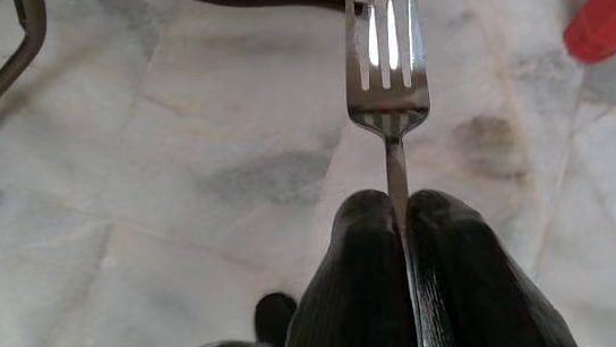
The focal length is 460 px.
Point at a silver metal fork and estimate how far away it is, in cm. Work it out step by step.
Location: (387, 104)
Opposite edges: (351, 119), (429, 110)
Size in the image = √((429 - 351)² + (119 - 110)²) = 79 px
True size ≈ 2.1 cm
Depth = focal length · true size / size in the image = 460 · 2.1 / 79 = 12.2 cm
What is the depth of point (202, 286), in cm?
62.1
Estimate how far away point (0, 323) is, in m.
0.621
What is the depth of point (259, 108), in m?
0.668
